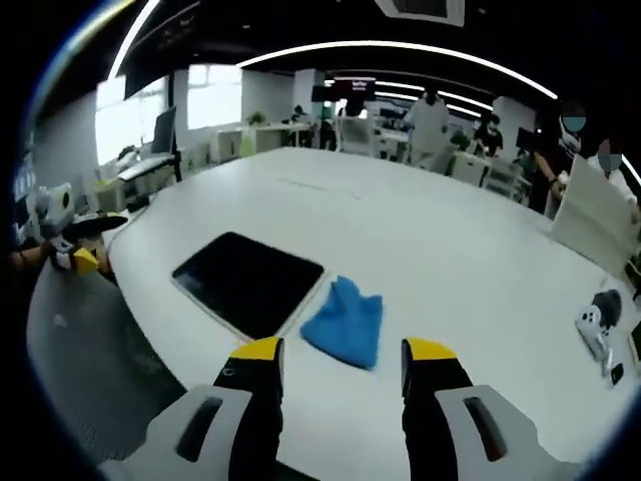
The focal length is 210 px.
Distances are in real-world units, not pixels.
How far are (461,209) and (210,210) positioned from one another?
2.476 feet

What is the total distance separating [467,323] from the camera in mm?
247

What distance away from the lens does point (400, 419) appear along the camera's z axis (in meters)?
0.149

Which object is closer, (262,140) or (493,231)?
(493,231)

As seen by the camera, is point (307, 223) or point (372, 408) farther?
point (307, 223)

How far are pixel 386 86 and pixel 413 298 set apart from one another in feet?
23.130

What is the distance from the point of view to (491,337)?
221 mm

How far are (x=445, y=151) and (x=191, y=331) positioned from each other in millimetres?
2734

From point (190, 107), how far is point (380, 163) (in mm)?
5247

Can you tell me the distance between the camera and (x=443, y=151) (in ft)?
6.876

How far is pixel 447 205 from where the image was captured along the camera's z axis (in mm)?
613

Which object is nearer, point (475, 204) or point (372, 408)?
point (372, 408)

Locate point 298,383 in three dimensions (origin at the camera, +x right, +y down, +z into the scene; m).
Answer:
(-0.033, 0.141, 0.183)

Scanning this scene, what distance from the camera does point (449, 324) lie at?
0.812 ft

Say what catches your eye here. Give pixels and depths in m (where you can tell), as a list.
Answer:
- crumpled blue cleaning cloth [347, 322]: 0.236 m
- dark rectangular mirror [248, 282]

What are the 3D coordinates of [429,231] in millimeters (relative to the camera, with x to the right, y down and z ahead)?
(227, -32, 457)

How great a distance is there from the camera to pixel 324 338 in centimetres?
22.1

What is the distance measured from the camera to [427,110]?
6.062 feet
